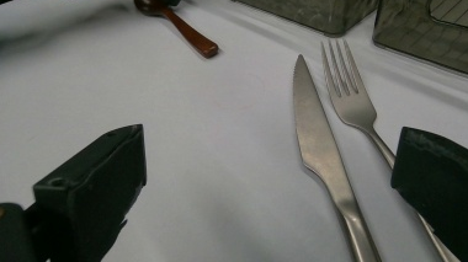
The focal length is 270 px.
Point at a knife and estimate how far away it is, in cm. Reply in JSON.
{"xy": [318, 148], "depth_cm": 15.5}
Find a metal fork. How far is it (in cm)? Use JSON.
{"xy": [352, 105], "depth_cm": 17.7}
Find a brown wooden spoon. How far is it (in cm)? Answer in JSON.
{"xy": [149, 5], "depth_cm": 30.8}
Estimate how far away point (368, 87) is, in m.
0.19
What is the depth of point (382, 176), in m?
0.14
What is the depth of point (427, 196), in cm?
7.5
